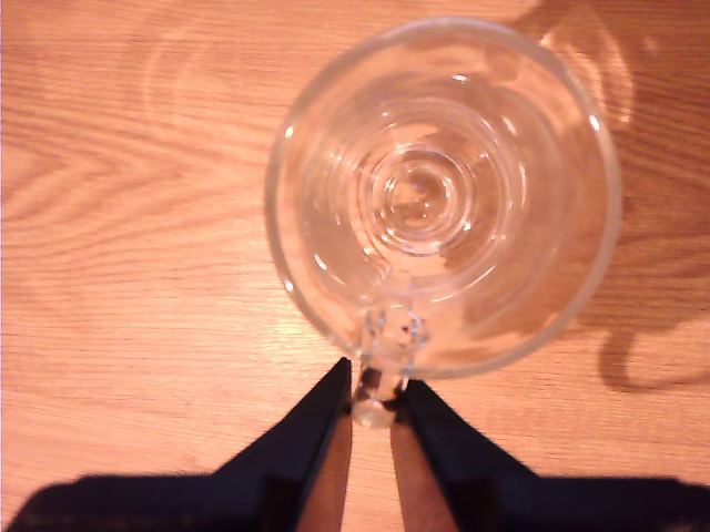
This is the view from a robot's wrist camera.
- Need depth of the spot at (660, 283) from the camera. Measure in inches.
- roughly 7.7 in
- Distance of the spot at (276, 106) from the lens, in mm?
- roughly 211 mm
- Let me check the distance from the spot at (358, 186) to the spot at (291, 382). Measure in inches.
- roughly 3.7 in
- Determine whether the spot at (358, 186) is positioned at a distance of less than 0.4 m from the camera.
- yep
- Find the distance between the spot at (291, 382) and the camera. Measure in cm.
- roughly 22.7 cm
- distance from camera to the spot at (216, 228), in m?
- roughly 0.223 m
